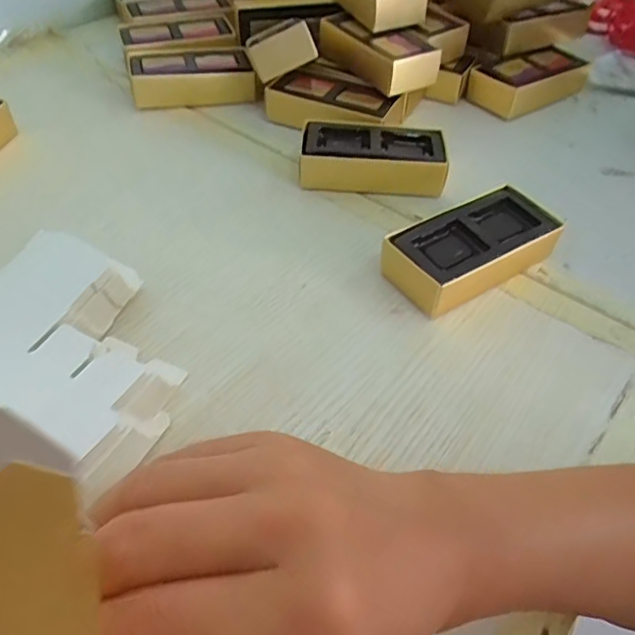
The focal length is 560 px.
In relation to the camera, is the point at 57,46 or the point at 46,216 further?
the point at 57,46

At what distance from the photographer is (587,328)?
36.0 cm

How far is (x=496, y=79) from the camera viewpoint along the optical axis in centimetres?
53.9

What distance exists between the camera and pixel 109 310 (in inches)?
13.30

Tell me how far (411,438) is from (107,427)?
0.519 feet

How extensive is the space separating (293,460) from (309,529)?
0.83 inches

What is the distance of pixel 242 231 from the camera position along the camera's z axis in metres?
0.417

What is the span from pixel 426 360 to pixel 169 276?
182 millimetres

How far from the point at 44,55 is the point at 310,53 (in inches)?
12.06

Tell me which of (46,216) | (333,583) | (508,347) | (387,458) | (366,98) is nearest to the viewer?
(333,583)

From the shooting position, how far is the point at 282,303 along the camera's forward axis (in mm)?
367

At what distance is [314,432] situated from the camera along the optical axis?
0.308 metres

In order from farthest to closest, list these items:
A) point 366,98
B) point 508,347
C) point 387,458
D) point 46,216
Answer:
point 366,98, point 46,216, point 508,347, point 387,458

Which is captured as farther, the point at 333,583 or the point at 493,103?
the point at 493,103

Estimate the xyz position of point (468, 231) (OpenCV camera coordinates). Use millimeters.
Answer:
(102, -58, 376)

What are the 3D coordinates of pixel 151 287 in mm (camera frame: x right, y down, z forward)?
(-112, -20, 375)

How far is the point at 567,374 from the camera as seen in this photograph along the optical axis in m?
0.334

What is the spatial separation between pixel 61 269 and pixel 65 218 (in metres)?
0.119

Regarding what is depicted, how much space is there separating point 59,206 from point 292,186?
0.182 metres

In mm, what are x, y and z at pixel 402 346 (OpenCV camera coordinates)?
(52, 18, 343)

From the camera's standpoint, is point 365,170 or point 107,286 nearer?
point 107,286

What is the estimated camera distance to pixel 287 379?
0.330 m

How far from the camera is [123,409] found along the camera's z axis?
0.905 ft
